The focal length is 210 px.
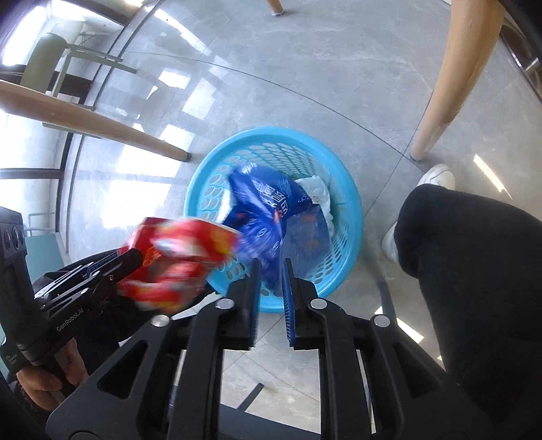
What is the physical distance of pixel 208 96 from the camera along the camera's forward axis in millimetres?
589

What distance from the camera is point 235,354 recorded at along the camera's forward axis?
0.600m

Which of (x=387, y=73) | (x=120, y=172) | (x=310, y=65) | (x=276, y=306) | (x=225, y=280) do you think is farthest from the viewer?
(x=120, y=172)

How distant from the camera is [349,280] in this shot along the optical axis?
0.468m

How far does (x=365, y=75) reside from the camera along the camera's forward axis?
1.360 feet

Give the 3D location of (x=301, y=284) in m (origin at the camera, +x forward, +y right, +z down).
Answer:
(0.100, 0.016, 0.035)

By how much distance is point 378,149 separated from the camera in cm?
42.6

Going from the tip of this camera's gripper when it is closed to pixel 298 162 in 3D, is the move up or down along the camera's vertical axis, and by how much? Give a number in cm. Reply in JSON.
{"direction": "up", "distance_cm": 13.2}

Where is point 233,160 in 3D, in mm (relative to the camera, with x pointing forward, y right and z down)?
(326, -59, -87)

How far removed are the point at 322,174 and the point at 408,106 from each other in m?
0.323

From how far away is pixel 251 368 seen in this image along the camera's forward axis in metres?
0.583

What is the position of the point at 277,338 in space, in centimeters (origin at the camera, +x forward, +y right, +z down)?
(54.2, 2.3, 36.9)

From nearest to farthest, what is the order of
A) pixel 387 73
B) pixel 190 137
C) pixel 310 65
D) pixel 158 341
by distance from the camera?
pixel 158 341 < pixel 387 73 < pixel 310 65 < pixel 190 137

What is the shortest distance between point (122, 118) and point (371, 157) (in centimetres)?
111.6

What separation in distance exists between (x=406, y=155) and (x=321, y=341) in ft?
1.593

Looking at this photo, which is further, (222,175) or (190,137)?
(190,137)

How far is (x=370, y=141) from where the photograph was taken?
0.432m

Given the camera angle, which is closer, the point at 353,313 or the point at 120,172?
the point at 353,313

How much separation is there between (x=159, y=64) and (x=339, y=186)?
3.308ft

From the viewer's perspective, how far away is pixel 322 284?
25.9 cm

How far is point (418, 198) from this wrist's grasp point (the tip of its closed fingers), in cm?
26.2

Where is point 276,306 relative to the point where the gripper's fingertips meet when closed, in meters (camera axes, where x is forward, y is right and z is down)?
(0.143, 0.009, 0.092)

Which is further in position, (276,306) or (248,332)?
(276,306)

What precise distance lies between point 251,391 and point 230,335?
756 mm

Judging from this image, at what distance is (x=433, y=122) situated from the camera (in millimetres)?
212

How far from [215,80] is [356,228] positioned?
0.644 m

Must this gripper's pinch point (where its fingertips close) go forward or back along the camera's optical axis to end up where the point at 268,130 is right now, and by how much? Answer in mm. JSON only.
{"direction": "forward", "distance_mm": 135}
